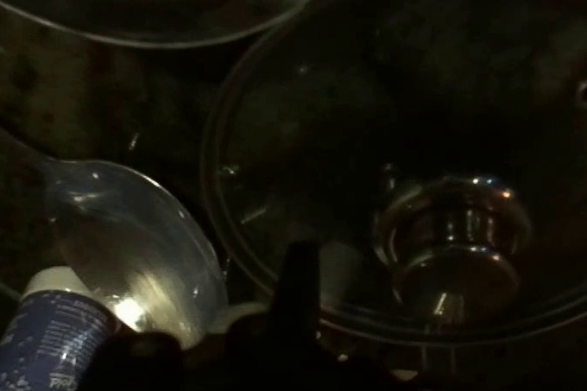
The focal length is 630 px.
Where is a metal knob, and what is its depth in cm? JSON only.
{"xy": [454, 231], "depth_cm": 21.6}
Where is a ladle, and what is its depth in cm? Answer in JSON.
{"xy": [139, 249], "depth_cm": 25.6}
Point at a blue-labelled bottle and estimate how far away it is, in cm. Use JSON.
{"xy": [43, 345], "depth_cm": 25.9}
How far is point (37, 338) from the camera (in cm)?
26.1
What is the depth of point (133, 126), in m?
0.238
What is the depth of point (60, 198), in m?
0.251
